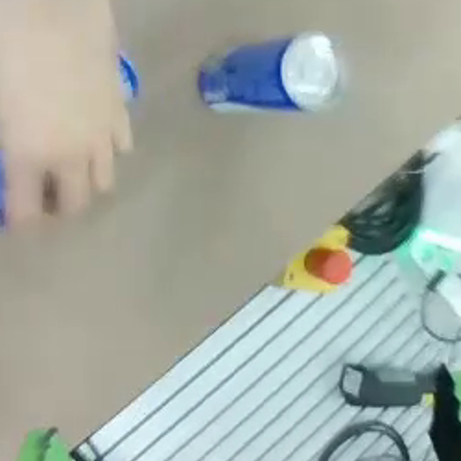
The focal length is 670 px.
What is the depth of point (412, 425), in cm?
89.7
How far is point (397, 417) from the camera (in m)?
0.882
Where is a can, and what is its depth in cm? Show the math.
Location: (284, 72)
Edge pixels: (269, 41), (269, 109)
Apparent size = 109 - 41 = 68 px
Actual size ≈ 4.7 cm
Depth = focal length · actual size / apparent size = 670 · 4.7 / 68 = 46.3 cm
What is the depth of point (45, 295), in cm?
51.4
